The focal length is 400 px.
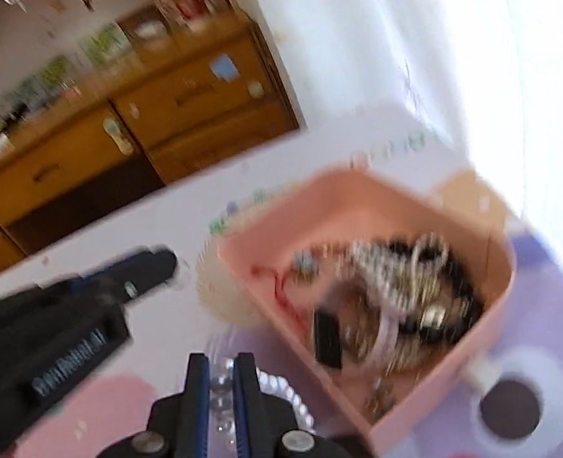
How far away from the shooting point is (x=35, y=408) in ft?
0.274

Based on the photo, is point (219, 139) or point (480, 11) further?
point (219, 139)

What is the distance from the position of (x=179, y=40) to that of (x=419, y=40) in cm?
73.3

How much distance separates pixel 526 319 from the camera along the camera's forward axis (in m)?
0.212

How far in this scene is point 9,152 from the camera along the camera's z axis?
2.555ft

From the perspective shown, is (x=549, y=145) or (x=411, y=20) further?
(x=411, y=20)

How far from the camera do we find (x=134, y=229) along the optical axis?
1.406ft

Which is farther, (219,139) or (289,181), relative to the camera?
(219,139)

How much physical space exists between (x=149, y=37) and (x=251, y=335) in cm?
112.5

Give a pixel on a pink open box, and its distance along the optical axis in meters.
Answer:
(441,364), 0.164 meters

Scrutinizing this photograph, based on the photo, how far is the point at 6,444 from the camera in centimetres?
7.4

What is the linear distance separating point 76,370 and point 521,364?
0.228 meters

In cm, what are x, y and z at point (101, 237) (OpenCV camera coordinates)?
(-21.6, 0.8, 44.3)

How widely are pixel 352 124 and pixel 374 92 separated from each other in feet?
0.316

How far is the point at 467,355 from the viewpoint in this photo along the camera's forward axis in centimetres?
18.1

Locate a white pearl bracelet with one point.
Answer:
(282, 392)

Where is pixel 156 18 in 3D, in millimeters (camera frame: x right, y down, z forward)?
(-379, -702, 1116)

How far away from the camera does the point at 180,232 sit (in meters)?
0.393

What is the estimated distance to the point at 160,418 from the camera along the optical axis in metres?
0.084
